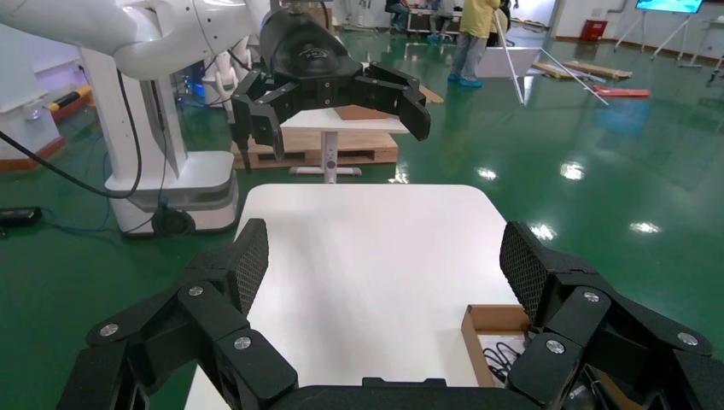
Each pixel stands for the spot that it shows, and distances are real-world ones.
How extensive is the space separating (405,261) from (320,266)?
15.5 centimetres

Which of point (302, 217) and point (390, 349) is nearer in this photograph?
point (390, 349)

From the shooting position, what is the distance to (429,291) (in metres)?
0.63

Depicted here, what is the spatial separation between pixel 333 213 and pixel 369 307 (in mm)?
288

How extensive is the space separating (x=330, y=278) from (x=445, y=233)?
0.26 m

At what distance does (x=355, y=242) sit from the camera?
0.74m

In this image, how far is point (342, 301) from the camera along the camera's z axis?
0.60 meters

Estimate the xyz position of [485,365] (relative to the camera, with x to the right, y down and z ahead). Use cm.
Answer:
(15.5, 20.1, 47.6)

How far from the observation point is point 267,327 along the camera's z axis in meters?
0.56

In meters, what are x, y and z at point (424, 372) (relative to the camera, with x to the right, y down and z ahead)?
(0.081, 0.220, 0.499)

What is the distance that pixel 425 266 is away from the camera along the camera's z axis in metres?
0.68

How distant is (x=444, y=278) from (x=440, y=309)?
72 mm

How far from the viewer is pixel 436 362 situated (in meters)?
0.51

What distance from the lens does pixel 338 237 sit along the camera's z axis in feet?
2.46

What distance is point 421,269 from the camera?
0.67m

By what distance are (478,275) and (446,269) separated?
0.06m

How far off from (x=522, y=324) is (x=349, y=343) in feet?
0.85

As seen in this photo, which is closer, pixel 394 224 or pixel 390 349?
pixel 390 349

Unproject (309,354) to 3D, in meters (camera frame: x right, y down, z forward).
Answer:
(-0.077, 0.204, 0.519)

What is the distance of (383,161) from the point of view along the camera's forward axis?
3.02m

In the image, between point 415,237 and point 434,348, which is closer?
point 434,348
